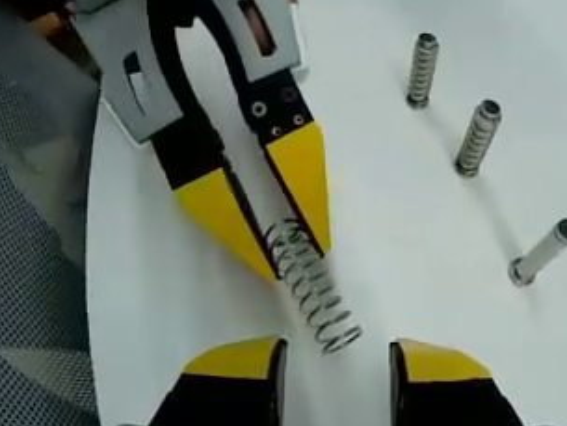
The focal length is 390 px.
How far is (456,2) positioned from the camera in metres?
0.316

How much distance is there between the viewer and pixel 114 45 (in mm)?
135

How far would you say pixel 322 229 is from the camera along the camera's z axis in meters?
0.145

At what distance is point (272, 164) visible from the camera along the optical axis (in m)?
0.142

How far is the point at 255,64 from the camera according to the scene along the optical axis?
13.7 cm

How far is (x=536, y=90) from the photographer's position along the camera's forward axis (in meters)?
0.253

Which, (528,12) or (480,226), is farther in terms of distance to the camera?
(528,12)

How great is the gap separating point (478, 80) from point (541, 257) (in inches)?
6.41

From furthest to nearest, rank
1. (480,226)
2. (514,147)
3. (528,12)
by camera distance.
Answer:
(528,12)
(514,147)
(480,226)

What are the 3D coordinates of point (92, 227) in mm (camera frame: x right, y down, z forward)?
(-131, 13, 247)

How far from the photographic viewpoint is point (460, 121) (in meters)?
0.248

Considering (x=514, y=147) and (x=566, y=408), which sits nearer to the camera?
(x=566, y=408)

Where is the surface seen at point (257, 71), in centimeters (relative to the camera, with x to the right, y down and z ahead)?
(-1.0, -5.1, 13.7)

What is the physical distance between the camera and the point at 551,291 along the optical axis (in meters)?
0.184

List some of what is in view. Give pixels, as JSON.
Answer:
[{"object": "spring", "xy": [315, 285]}]

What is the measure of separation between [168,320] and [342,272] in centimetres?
10.2

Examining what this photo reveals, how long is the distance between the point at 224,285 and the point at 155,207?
0.073 m

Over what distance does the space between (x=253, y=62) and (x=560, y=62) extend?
11.57 inches
